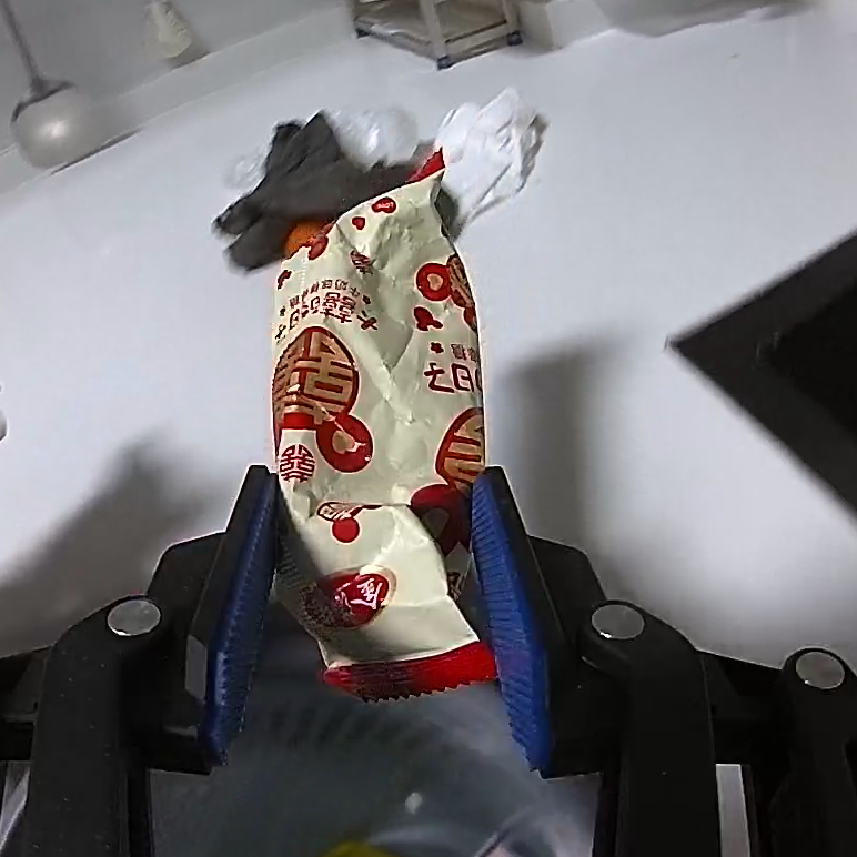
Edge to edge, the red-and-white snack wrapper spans 41 mm.
